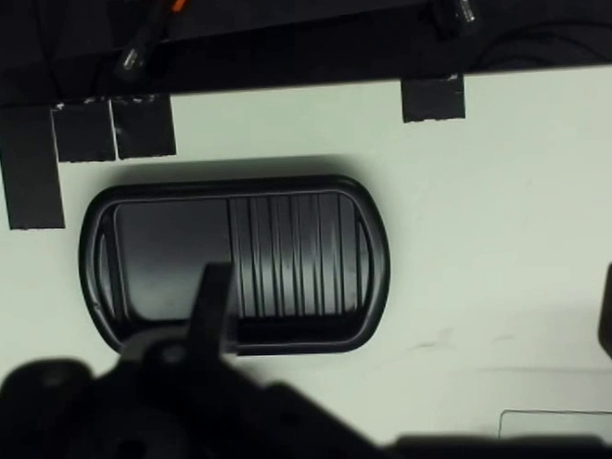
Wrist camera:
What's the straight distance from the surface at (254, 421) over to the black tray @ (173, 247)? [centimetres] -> Around 50.6 centimetres.
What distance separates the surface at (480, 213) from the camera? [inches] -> Roughly 22.5 inches.
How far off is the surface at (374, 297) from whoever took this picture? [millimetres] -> Maybe 574 millimetres.
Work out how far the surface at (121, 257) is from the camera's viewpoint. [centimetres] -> 59.0 centimetres or so.
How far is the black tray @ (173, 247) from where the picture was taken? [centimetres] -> Depth: 58.6 centimetres.
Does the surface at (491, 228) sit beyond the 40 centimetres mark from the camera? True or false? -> True
